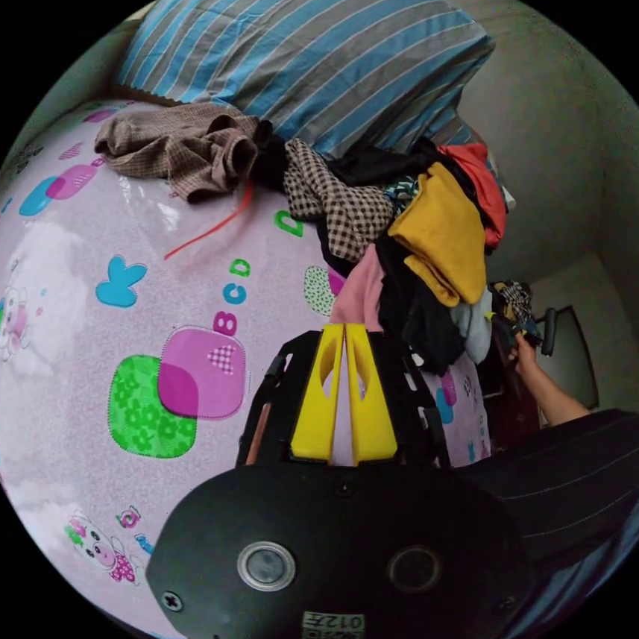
Prompt: ok so point <490, 189> and point <310, 426>, which one is further away from the camera in this shot
Response: point <490, 189>

Prompt: How far from the camera would you say point <334, 169> is (meters)? A rough figure will do. Just the number.
Response: 0.56

Prompt: In three-dimensional space, how far apart are point <334, 169> and point <442, 276> (meters)? A rough figure will do. Just the number.
Response: 0.46

